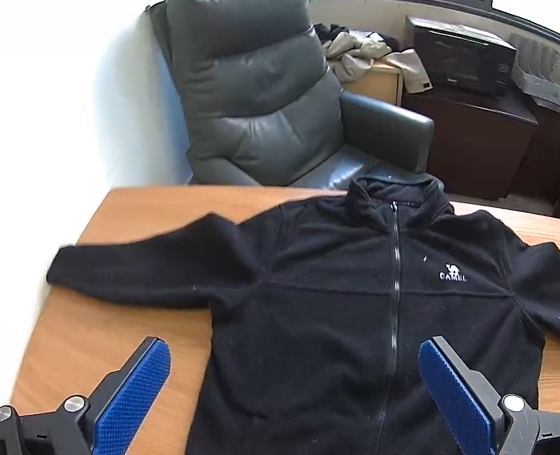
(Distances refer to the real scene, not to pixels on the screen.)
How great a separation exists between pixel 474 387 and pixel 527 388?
42.6 cm

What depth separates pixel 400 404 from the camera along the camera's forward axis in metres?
0.338

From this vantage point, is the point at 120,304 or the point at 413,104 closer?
the point at 120,304

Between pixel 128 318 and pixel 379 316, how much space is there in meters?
0.463

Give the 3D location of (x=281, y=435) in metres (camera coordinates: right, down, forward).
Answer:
(-0.002, 0.289, 0.349)

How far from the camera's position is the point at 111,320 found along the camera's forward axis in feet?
1.708

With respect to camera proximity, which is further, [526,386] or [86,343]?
[86,343]

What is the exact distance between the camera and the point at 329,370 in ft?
1.283

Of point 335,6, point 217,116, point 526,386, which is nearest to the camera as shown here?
point 526,386

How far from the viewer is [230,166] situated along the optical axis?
0.968 m

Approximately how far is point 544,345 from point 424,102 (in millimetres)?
1133

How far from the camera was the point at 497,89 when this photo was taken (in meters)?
1.108

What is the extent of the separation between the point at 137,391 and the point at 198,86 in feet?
3.154

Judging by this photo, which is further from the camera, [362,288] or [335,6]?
[335,6]

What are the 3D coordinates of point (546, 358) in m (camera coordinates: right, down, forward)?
(0.437, 0.204, 0.312)

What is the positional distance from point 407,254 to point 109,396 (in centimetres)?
50.6

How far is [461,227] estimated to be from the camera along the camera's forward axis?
0.491 m

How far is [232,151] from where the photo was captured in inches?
37.77

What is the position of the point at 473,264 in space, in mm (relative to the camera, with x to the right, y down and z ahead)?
(344, 60, 453)

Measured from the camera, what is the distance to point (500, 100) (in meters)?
1.122

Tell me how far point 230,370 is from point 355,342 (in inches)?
7.75

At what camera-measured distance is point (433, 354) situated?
93mm

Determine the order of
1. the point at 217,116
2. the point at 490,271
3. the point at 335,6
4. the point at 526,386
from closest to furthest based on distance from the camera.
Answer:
the point at 526,386
the point at 490,271
the point at 217,116
the point at 335,6
